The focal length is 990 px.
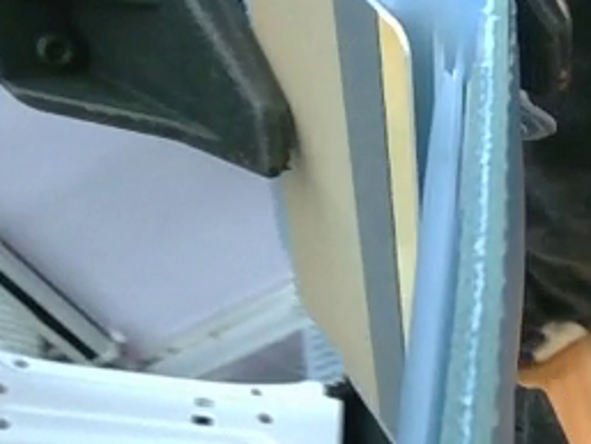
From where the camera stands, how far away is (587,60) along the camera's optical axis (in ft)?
1.658

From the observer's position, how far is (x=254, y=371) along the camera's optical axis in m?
0.795

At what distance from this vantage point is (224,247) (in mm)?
824

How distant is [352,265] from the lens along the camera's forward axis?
0.148 m

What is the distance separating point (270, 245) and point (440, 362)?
74.9 centimetres

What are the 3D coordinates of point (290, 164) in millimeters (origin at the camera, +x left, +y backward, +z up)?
(0, -162, 9)

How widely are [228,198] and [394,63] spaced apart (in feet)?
2.273

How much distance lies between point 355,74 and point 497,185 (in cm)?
4.0

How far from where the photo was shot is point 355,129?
0.126m

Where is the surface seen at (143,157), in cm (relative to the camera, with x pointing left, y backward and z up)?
(10.4, -76.5, 4.5)

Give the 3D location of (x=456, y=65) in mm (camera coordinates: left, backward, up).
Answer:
(-15, -94, 15)

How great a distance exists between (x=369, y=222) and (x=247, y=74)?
0.120 feet

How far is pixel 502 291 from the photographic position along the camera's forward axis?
0.259 ft

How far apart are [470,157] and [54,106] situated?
5.19 inches

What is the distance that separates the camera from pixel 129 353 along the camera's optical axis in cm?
86.8

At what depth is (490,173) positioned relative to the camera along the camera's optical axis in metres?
0.083

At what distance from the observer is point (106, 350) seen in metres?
0.848
